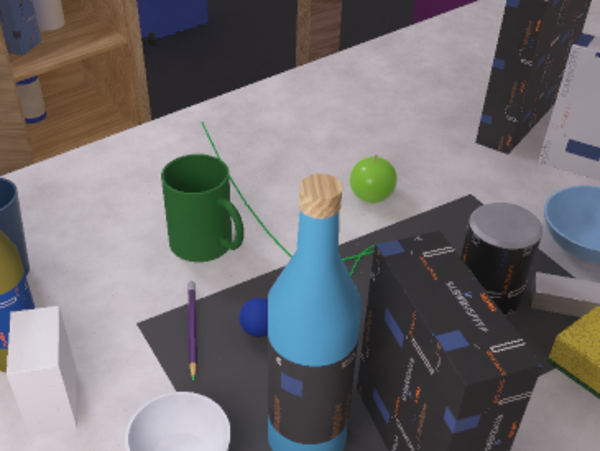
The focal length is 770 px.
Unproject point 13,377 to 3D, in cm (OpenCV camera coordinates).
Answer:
(-25.9, 13.7, 66.9)

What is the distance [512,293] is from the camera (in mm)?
842

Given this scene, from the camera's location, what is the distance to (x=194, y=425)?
2.395 ft

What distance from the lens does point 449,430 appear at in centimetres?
58.6

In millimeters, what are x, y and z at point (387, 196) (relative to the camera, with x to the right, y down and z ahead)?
(111, -36, 1002)

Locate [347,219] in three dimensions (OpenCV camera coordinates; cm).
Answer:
(6.0, -0.7, 99.5)

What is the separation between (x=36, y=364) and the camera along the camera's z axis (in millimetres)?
672

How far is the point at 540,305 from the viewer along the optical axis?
875 millimetres

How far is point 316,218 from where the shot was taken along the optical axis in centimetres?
54.5

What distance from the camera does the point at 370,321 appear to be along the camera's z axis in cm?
70.4

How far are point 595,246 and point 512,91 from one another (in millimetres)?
237

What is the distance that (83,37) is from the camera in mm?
1780

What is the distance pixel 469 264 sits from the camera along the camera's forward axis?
83.8 centimetres
